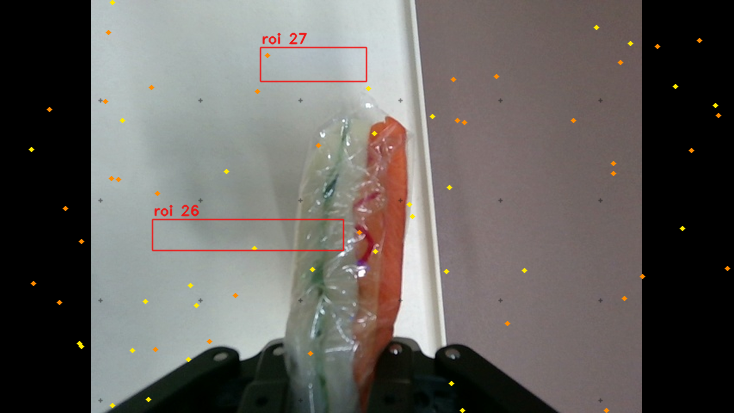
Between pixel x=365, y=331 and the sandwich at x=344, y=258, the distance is 2.6 cm.
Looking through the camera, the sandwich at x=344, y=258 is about 12.0 cm away.
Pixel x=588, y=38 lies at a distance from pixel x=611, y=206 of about 12.3 cm.
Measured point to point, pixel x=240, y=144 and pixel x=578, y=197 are 24.3 cm apart.
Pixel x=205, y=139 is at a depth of 21.4 cm.
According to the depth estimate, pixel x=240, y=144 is 21.7 cm from the camera.
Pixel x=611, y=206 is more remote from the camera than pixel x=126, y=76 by 3.7 cm.
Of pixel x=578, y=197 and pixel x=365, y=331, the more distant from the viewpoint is pixel x=578, y=197.
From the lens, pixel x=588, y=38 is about 23.5 cm away.
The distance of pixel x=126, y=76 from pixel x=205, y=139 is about 6.2 cm.
